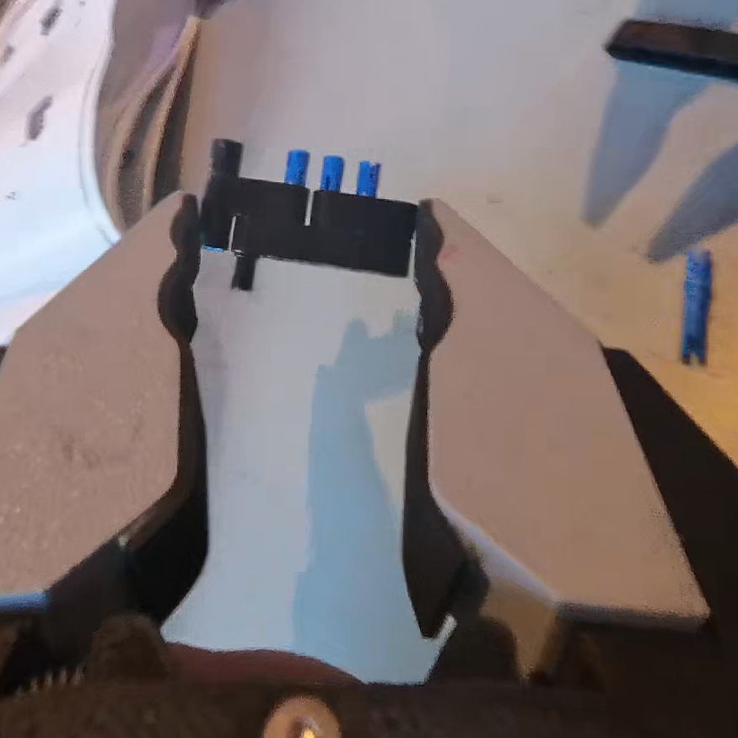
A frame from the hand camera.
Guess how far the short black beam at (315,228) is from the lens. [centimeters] 14.1 cm
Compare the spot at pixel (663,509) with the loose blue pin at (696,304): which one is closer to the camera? The spot at pixel (663,509)
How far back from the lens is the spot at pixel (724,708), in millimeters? 63 mm
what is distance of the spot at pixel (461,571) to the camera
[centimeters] 7.5 cm
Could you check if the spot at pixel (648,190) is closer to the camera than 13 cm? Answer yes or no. No
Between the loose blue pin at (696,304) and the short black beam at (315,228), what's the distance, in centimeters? 8.1 cm
